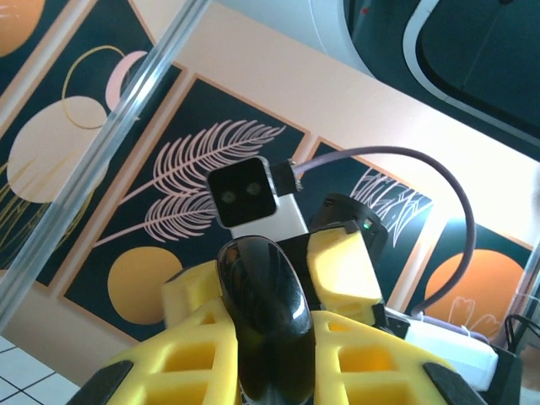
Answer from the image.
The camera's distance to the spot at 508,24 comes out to 81 in.
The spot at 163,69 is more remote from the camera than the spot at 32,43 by 12 in.
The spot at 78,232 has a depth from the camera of 31 in.
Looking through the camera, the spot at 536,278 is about 29 in away.
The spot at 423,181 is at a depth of 31 in.
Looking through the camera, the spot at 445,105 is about 100 in away.
